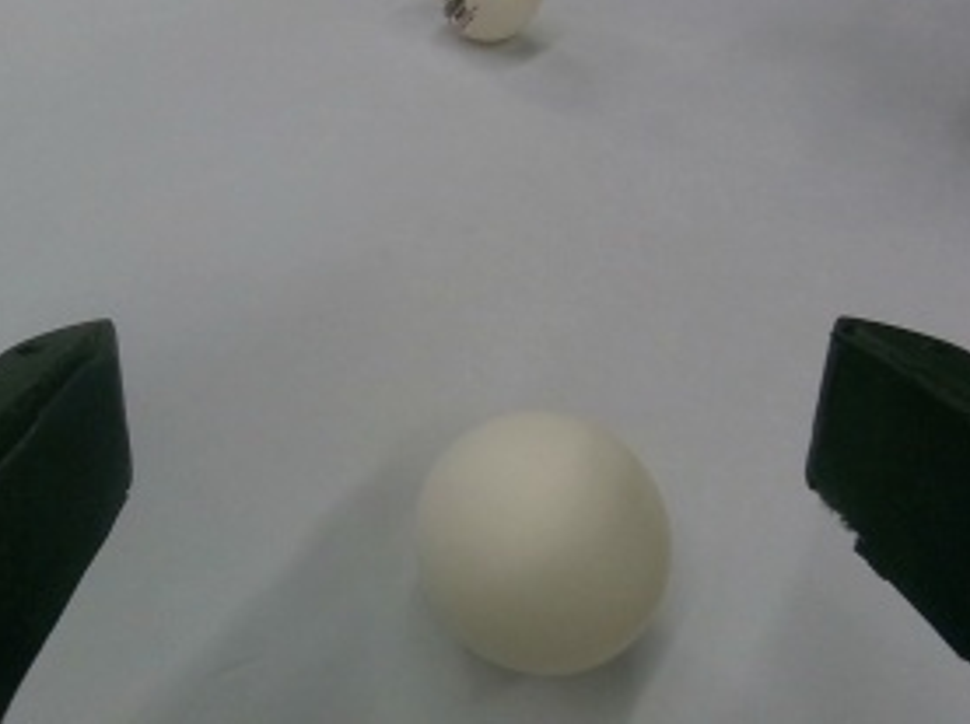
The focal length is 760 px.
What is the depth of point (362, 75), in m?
0.267
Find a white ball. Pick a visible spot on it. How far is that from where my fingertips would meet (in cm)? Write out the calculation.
Where the fingertips would meet: at (458, 348), depth: about 11.2 cm
White ball: at (541, 529), depth: about 10.6 cm
Forward = object depth - fingertip depth = 10.6 - 11.2 = -0.6 cm
Right of the fingertips: about 1.1 cm
Down from the fingertips: about 2.5 cm
Distance = sqrt(forward^2 + right^2 + down^2) = sqrt((-0.6)^2 + 1.1^2 + 2.5^2) = 2.8 cm
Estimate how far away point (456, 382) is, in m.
0.170
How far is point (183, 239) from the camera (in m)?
0.197
